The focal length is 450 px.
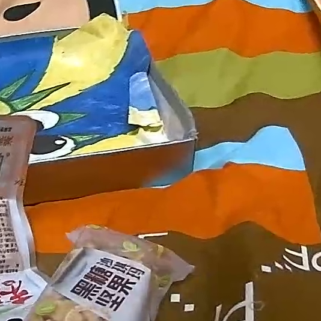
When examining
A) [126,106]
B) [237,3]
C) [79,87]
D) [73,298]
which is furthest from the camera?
[237,3]

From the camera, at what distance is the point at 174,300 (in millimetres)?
186

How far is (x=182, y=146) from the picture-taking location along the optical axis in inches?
11.37

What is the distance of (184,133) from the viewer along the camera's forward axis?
318 mm

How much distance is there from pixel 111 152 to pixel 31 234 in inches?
2.90

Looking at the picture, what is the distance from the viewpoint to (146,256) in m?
0.171

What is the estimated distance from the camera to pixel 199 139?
0.346 metres

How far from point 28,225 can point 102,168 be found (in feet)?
0.208

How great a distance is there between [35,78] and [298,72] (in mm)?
259

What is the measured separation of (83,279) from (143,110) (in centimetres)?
23.9

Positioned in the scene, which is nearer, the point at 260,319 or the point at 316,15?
the point at 260,319

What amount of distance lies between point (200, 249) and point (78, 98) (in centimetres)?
23.4

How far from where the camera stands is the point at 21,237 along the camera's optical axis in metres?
0.226

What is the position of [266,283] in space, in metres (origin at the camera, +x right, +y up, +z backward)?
(0.043, -0.047, -0.171)

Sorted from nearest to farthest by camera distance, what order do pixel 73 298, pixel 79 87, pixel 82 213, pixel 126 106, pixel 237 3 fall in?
pixel 73 298 → pixel 82 213 → pixel 126 106 → pixel 79 87 → pixel 237 3

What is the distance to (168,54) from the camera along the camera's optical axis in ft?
1.494

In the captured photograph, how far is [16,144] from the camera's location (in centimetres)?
22.2

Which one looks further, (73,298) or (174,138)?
(174,138)

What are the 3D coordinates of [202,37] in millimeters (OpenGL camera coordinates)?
(48, 129, -461)

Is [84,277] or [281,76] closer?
[84,277]

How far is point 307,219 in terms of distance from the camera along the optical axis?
0.776 ft

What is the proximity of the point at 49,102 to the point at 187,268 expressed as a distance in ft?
0.841

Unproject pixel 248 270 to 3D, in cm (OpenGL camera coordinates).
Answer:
(3.8, -4.4, -18.3)
